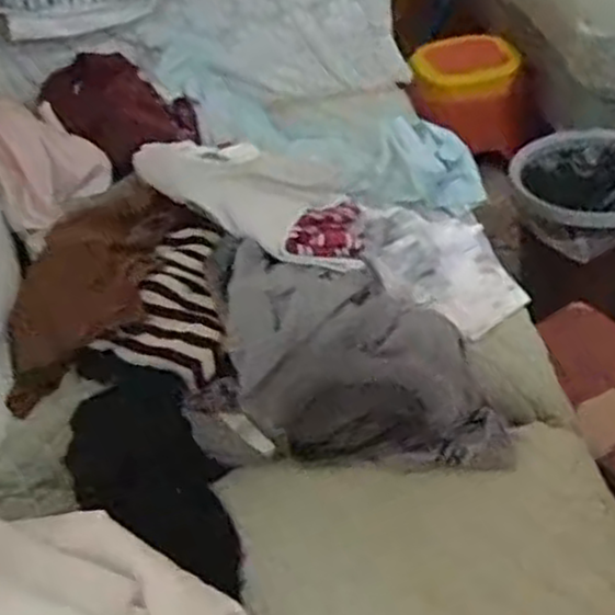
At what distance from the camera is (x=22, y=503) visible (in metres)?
0.789

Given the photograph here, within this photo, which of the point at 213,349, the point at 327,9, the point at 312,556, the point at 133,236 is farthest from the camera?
the point at 327,9

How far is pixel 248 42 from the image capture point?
1170 millimetres

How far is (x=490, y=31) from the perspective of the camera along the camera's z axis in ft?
5.687

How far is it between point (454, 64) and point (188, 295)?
3.403 feet

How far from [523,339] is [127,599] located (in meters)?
0.494

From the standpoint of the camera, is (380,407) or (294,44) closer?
(380,407)

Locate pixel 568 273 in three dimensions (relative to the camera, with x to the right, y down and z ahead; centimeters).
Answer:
(50.3, -6.5, 169.0)

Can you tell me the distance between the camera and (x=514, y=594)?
0.680 metres

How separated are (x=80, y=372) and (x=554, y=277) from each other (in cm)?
109.6

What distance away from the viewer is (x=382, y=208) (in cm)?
98.0

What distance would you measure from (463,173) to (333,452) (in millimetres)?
428

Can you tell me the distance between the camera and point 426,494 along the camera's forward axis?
74.4 cm

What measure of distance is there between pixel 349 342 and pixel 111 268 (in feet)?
0.945

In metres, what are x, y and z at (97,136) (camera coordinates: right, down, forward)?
(-0.266, -0.216, 1.086)

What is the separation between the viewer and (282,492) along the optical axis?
75.5 cm

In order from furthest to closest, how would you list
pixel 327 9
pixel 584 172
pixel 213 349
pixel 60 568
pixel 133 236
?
1. pixel 584 172
2. pixel 327 9
3. pixel 133 236
4. pixel 213 349
5. pixel 60 568

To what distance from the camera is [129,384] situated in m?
0.829

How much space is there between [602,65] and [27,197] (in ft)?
3.458

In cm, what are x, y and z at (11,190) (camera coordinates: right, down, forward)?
(-33.0, -13.1, 94.9)

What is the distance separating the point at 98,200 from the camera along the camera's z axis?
0.977 m

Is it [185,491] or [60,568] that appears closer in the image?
[60,568]

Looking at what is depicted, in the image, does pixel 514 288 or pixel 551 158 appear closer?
pixel 514 288
